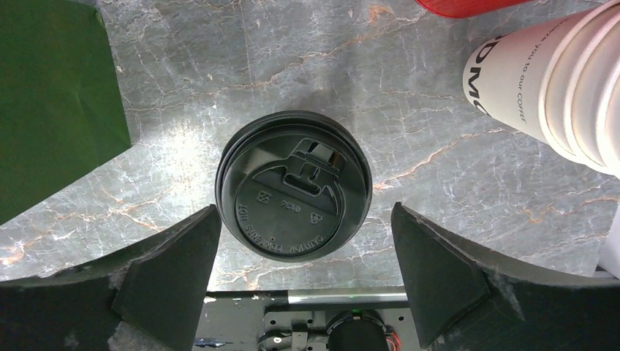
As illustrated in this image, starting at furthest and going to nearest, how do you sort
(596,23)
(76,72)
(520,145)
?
(520,145) > (76,72) > (596,23)

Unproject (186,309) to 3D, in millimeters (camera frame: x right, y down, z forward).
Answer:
(-42, 46, 110)

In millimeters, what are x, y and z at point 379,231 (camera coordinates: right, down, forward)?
(72, 55, 318)

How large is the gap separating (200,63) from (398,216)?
0.20 metres

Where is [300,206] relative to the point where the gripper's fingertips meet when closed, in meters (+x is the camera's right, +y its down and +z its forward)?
(-0.003, 0.000, 0.024)

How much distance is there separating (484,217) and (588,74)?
0.21 m

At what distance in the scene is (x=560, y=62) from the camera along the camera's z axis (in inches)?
6.14

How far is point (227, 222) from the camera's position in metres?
0.17

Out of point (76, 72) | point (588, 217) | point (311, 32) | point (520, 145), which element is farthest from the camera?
point (588, 217)

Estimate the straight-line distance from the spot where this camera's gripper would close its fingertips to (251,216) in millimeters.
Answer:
38

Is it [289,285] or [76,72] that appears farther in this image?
[289,285]

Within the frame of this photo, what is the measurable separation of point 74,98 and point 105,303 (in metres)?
0.19

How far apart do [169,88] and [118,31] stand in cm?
5.5

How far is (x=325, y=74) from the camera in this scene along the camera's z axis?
263mm

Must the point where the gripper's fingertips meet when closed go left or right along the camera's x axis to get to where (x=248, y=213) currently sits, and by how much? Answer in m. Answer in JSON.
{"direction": "left", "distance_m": 0.031}

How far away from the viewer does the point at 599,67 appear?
0.442ft

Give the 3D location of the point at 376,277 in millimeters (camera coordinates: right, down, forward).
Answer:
(73, 108, 338)

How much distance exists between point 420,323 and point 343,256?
0.704 feet

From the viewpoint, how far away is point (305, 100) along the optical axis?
27.0 centimetres

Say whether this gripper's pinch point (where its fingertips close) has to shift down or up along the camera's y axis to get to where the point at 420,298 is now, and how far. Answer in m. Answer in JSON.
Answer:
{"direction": "down", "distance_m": 0.027}

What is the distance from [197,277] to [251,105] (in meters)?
0.18

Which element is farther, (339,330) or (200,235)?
(339,330)

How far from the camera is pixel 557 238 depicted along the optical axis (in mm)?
331

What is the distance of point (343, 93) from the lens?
0.27 m

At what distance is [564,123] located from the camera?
154mm

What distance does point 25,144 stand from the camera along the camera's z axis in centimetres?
16.7

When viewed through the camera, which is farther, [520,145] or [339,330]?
[339,330]
